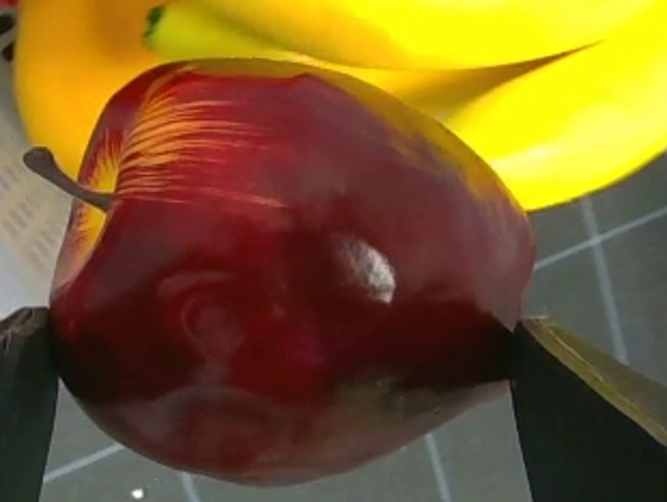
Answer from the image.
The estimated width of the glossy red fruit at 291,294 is 0.074 meters.
